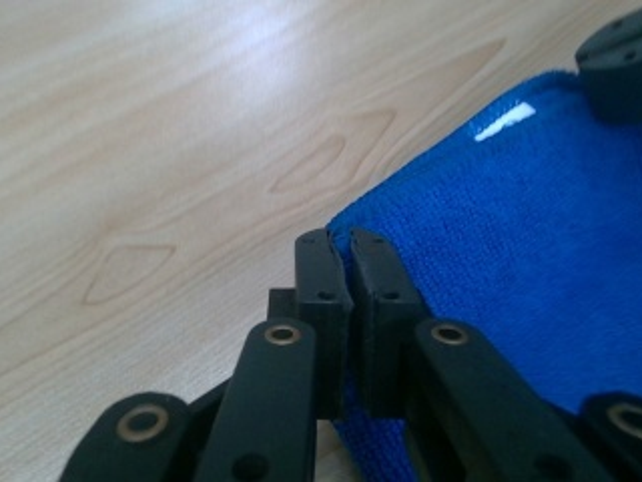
Need depth of the towel located at [568, 250] from the camera.
0.130 meters
So how far away from us is the point at [235, 296] in this picture?
0.131 meters
So how much further back is the point at [313, 185] than the point at [536, 332], then?
0.038 meters
